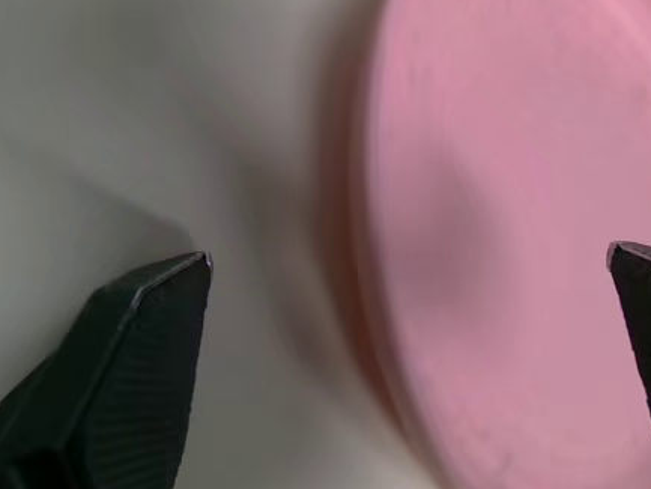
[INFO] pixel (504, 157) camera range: 6.2 inches
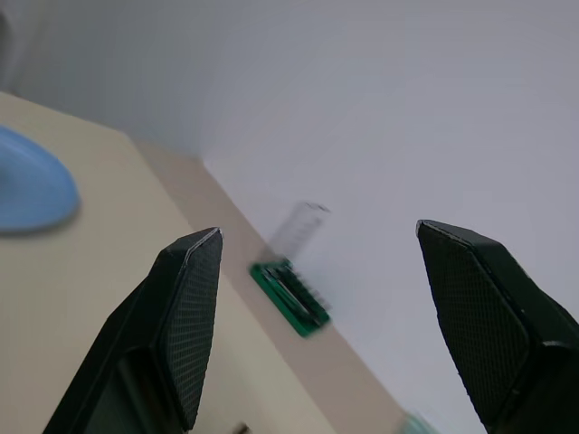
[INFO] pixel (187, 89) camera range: 34.2 inches
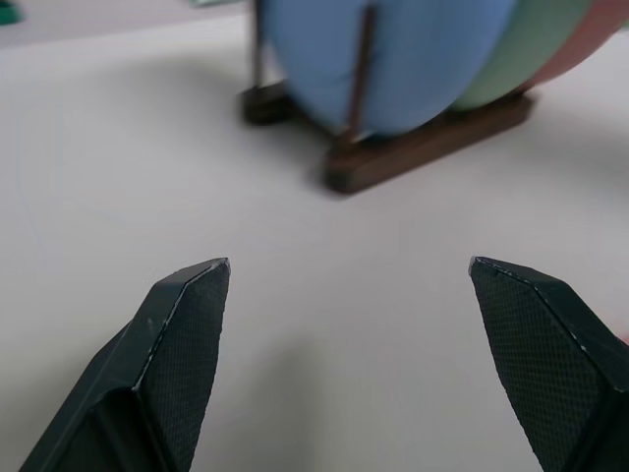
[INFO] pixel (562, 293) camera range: 2.9 inches
